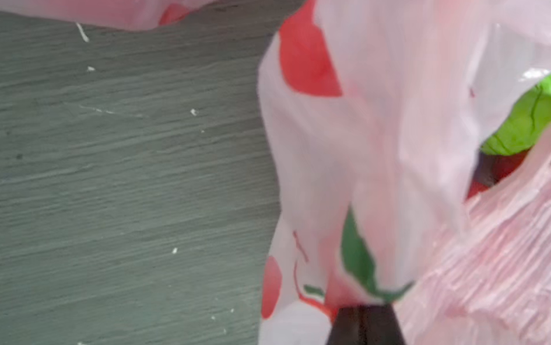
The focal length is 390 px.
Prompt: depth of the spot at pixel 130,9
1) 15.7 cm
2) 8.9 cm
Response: 1

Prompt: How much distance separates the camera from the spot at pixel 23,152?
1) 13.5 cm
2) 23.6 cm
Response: 2

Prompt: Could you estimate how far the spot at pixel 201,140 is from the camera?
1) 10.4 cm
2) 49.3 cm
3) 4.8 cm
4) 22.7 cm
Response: 4

